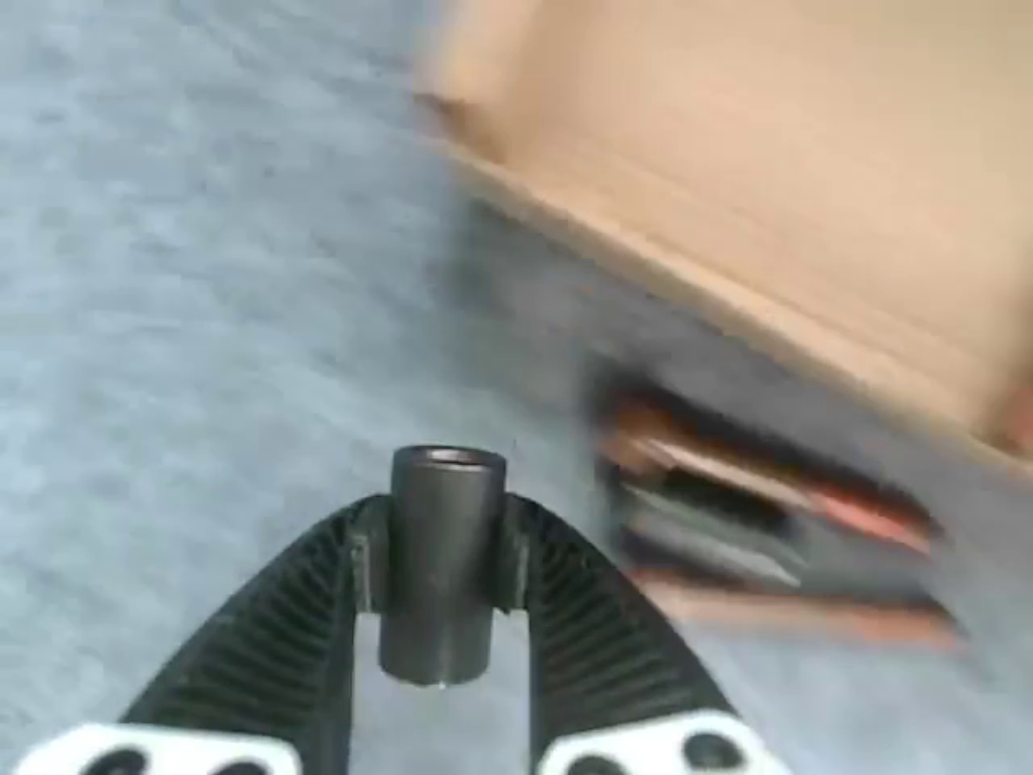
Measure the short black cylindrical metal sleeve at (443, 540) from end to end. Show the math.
Physical size ≈ 3.8 cm
Endpoints: (433, 683), (451, 448)
Size in the image = √((451 - 433)² + (683 - 448)²) = 236 px
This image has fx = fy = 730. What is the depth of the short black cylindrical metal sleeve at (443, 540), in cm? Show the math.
Depth = focal length × physical size / size in the image = 730 × 3.8 / 236 = 11.8 cm
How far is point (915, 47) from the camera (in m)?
0.139
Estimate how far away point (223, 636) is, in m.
0.090
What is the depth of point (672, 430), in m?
0.163
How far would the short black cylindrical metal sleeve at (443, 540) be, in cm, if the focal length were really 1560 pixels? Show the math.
Depth = focal length × physical size / size in the image = 1560 × 3.8 / 236 = 25.1 cm
